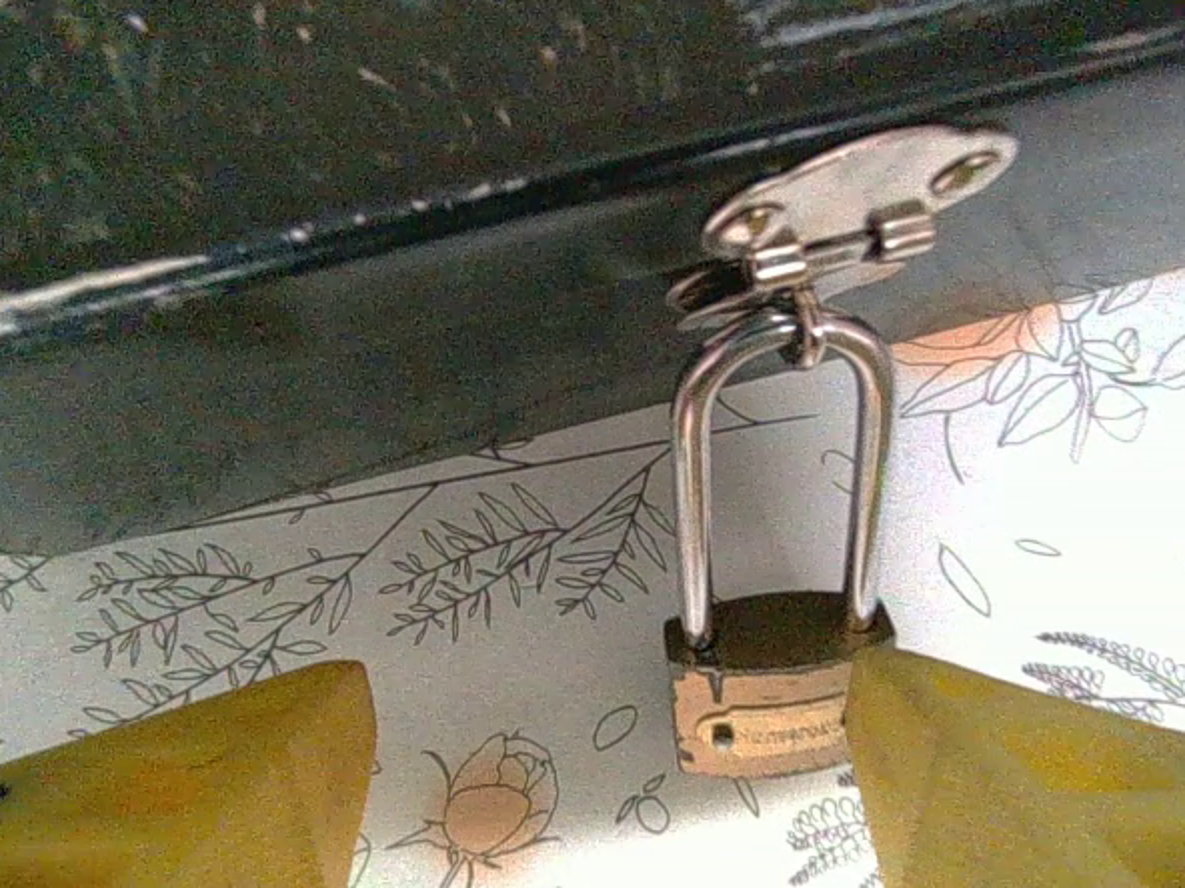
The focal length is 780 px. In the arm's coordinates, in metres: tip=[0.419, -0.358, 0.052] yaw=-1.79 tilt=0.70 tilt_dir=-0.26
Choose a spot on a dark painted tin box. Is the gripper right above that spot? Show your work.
Dark painted tin box: at (349, 169)
Spot straight below the gripper: (603, 673)
Gap right in the picture ≈ -0.019 m
Gap up in the picture ≈ 0.038 m
Picture right, in the arm's axes = (cos(yaw), sin(yaw)) = (cos(-1.79), sin(-1.79)) = (-0.217, -0.976)
Picture up, in the arm's axes = (-sin(yaw), cos(yaw)) = (0.976, -0.217)
Move = gap right · picture right + gap up · picture up = -0.019 · (-0.217, -0.976) + 0.038 · (0.976, -0.217) = (0.041, 0.010) m
Goal = tip + move = (0.419, -0.358) + (0.041, 0.010) = (0.460, -0.348) m
Distance to move = √(0.041² + 0.010²) = 0.042 m
Lined up (within 0.02 m)? 0.042 ≥ 0.02, so no
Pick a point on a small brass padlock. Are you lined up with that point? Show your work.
Small brass padlock: at (779, 685)
Spot straight below the gripper: (603, 673)
Gap right in the picture ≈ 0.021 m
Gap up in the picture ≈ 0.001 m
Picture right, in the arm's axes = (cos(yaw), sin(yaw)) = (cos(-1.79), sin(-1.79)) = (-0.217, -0.976)
Picture up, in the arm's axes = (-sin(yaw), cos(yaw)) = (0.976, -0.217)
Move = gap right · picture right + gap up · picture up = 0.021 · (-0.217, -0.976) + 0.001 · (0.976, -0.217) = (-0.004, -0.021) m
Goal = tip + move = (0.419, -0.358) + (-0.004, -0.021) = (0.415, -0.379) m
Distance to move = √((-0.004)² + (-0.021)²) = 0.021 m
Lined up (within 0.02 m)? 0.021 ≥ 0.02, so no
